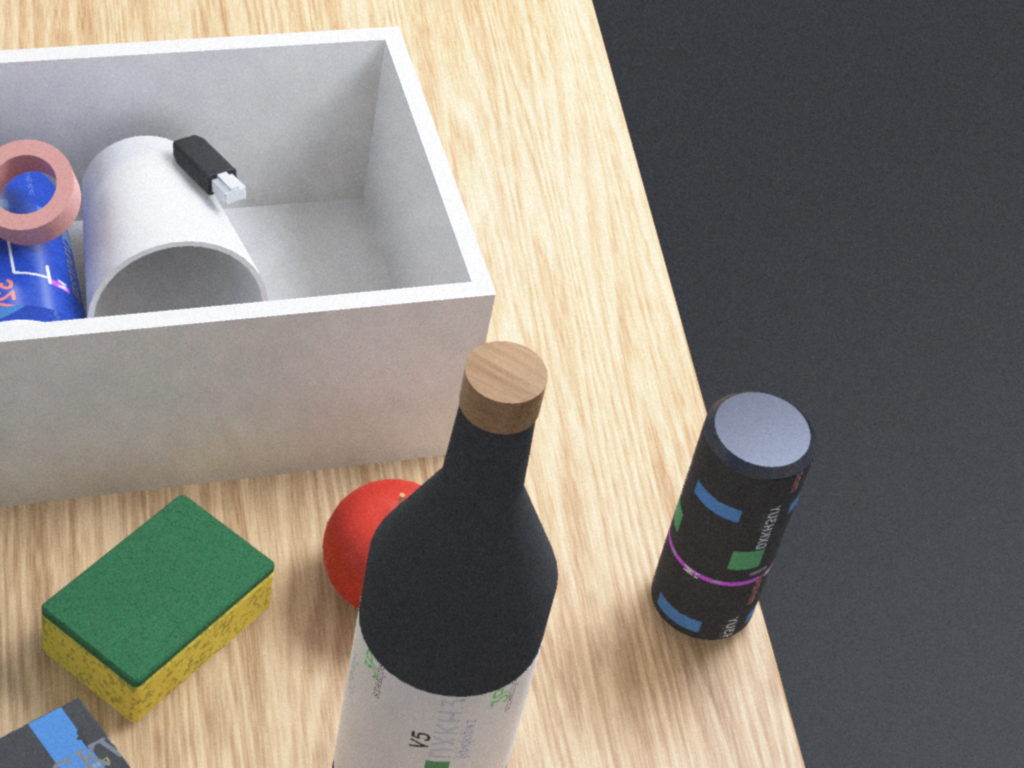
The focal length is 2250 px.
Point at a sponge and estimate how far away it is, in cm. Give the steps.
Position in the image: (156, 607)
Opposite edges: (75, 675), (237, 534)
Size in pixels = √((237 − 75)² + (675 − 534)²) = 215 px
Actual size ≈ 10.0 cm
Depth = focal length × actual size / size in pixels = 2250 × 10.0 / 215 = 104.7 cm
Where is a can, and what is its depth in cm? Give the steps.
Position in the image: (732, 514)
Opposite edges: (679, 497), (783, 534)
Size in pixels = √((783 − 679)² + (534 − 497)²) = 110 px
Actual size ≈ 5.2 cm
Depth = focal length × actual size / size in pixels = 2250 × 5.2 / 110 = 106.4 cm
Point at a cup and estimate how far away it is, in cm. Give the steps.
Position in the image: (150, 218)
Opposite edges: (83, 230), (226, 216)
Size in pixels = √((226 − 83)² + (230 − 216)²) = 144 px
Actual size ≈ 7.5 cm
Depth = focal length × actual size / size in pixels = 2250 × 7.5 / 144 = 117.2 cm
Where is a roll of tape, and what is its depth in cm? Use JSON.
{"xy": [51, 213], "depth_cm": 109.4}
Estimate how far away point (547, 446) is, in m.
1.184
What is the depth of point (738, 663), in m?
1.108
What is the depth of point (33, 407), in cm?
105.5
